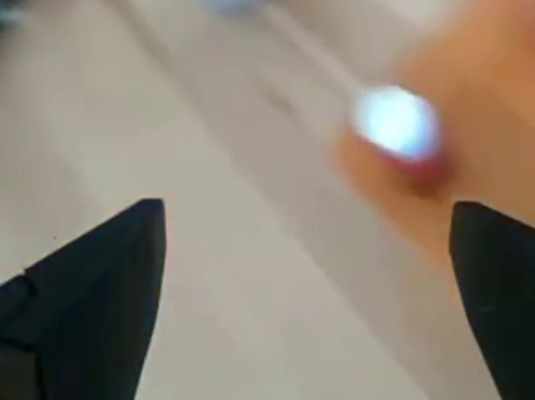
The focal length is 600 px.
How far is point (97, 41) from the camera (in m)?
0.47
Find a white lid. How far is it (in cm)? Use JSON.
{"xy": [397, 123], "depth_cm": 25.0}
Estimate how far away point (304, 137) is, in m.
0.38
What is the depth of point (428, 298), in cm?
32.0
